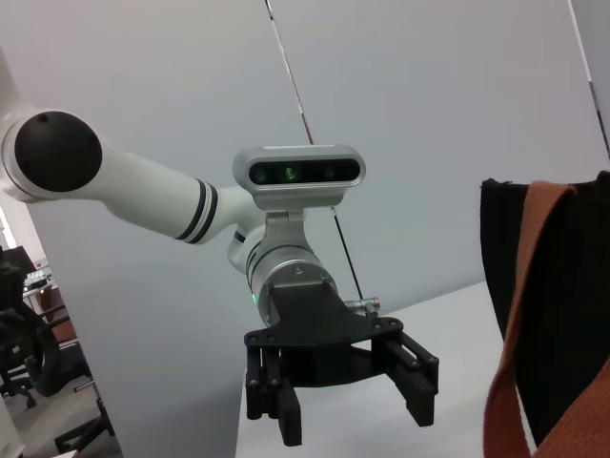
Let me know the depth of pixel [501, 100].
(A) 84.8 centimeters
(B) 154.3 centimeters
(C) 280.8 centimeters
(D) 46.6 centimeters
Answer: A
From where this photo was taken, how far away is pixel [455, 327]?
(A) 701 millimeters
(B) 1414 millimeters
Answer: A
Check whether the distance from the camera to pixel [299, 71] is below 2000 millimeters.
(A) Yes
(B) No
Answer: A
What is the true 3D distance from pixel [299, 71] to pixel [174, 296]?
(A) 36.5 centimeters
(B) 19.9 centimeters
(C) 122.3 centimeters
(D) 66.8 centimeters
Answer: A
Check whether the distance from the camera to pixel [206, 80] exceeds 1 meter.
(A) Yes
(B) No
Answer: B
